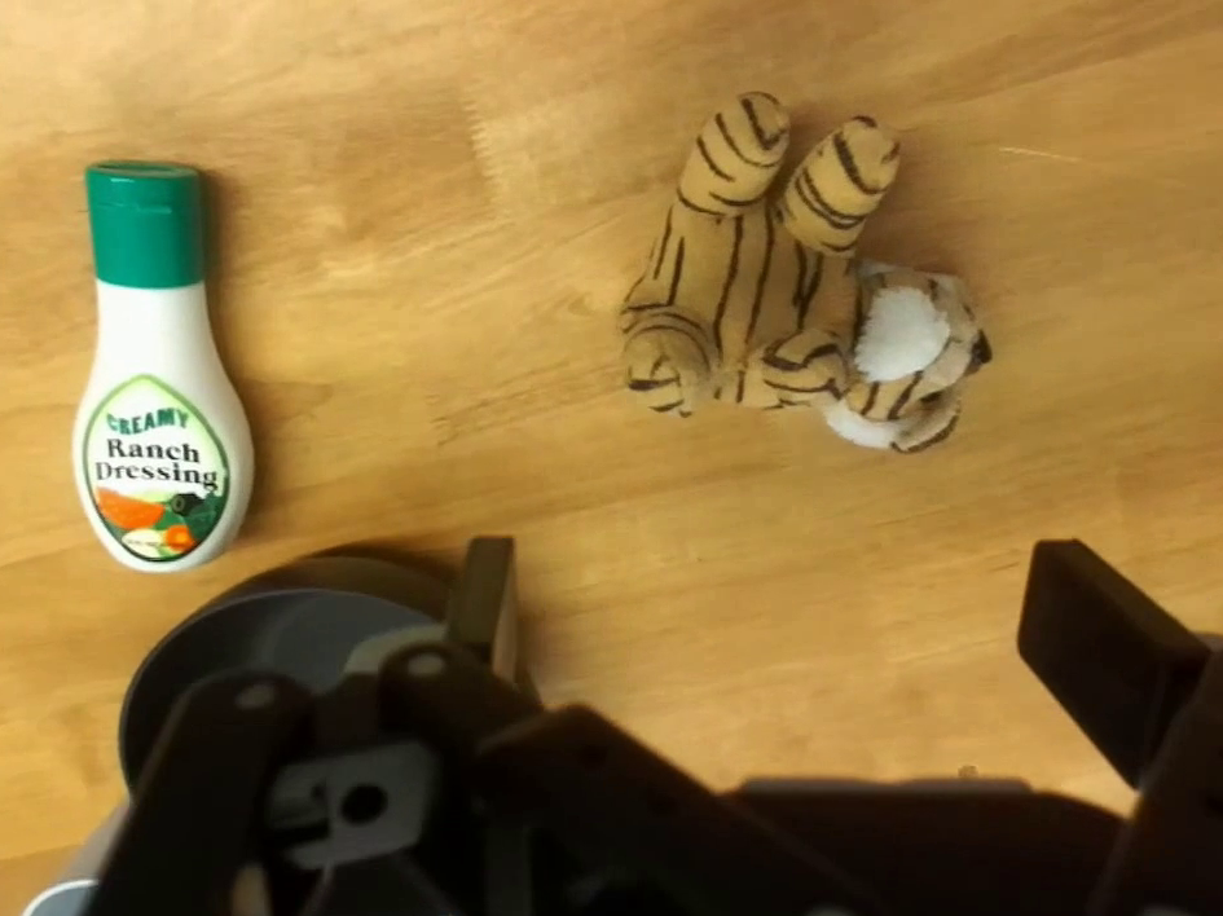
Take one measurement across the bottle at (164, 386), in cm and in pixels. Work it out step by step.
Real size ≈ 15.0 cm
Edges: (164, 166), (164, 573)
Size in pixels = 573 − 166 = 407 px
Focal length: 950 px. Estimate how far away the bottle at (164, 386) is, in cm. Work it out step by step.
Distance = focal length × real size / size in pixels = 950 × 15.0 / 407 = 35.0 cm
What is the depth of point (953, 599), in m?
0.413
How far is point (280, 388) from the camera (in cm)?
38.0
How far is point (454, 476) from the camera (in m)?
0.395
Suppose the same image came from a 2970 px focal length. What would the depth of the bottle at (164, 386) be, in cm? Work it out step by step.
Distance = focal length × real size / size in pixels = 2970 × 15.0 / 407 = 109.5 cm
